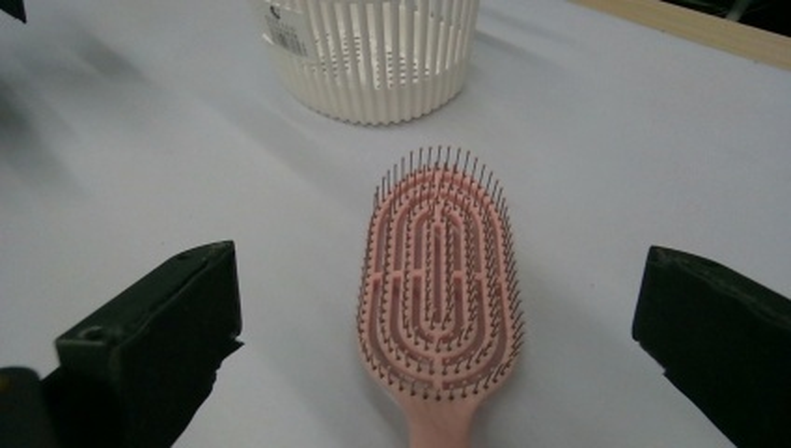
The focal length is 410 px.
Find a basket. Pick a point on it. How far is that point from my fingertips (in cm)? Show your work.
Where the fingertips would meet: pixel (427, 247), depth ≈ 11.2 cm
Basket: pixel (374, 56), depth ≈ 22.1 cm
Ahead = object depth − fingertip depth = 22.1 − 11.2 = 10.9 cm
Right of the fingertips ≈ -2.0 cm
Down from the fingertips ≈ -9.8 cm
Straight-line distance = √(ahead² + right² + down²) = √(10.9² + (-2.0)² + (-9.8)²) = 14.8 cm
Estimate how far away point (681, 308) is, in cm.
7.7
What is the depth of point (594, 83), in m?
0.28
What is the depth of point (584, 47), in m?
0.31
